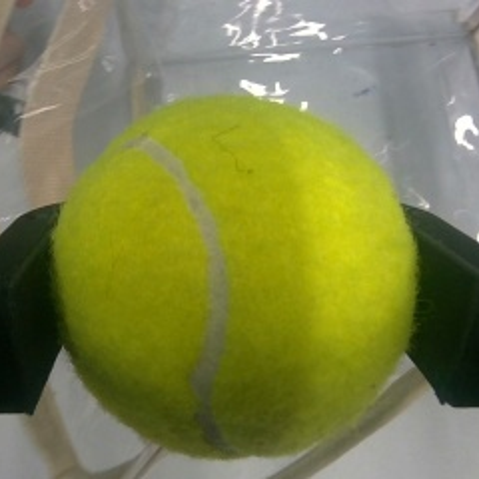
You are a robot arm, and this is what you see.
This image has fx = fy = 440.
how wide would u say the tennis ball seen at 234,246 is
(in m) Close to 0.06 meters.
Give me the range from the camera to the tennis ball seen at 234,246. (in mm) I'd say 66 millimeters.
